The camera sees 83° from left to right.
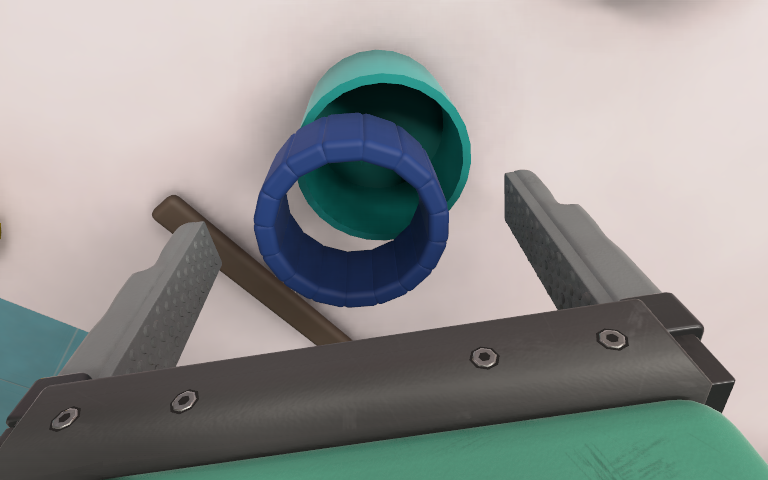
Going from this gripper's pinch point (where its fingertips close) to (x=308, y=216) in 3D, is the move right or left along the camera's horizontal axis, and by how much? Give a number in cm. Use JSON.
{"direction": "left", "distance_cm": 2.9}

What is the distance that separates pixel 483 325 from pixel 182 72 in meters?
0.174

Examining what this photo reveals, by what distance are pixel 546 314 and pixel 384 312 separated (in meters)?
0.192

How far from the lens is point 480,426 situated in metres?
0.064

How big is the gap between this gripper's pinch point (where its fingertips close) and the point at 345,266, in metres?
0.020

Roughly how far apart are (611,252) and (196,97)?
17.5 centimetres

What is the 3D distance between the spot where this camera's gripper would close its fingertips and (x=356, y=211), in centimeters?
2.7

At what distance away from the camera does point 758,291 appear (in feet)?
0.893

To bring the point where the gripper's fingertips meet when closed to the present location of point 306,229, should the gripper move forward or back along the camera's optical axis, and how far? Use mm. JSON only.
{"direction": "forward", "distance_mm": 67}

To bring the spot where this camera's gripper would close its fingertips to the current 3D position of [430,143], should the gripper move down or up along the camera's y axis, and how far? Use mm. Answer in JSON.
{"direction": "up", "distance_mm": 38}

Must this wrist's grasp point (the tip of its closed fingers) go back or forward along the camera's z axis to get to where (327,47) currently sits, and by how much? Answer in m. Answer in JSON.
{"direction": "forward", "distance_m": 0.020}

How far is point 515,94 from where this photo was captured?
0.199m

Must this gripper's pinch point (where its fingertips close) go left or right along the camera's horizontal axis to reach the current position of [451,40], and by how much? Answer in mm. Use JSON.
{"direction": "right", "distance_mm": 39}

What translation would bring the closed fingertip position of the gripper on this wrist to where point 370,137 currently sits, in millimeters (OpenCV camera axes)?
(6, -23, -35)

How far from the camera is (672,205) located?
0.235 m

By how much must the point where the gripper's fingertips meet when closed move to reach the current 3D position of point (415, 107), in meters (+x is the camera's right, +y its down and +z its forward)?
(0.024, -0.052, 0.031)

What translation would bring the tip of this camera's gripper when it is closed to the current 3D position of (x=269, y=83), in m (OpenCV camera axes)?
(-0.040, -0.061, 0.026)

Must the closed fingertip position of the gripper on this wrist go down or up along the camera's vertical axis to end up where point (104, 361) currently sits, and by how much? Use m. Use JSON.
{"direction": "down", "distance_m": 0.036}

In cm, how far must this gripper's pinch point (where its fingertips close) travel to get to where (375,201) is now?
4.1

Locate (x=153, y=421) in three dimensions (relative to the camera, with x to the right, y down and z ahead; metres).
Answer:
(-0.037, 0.029, 0.070)
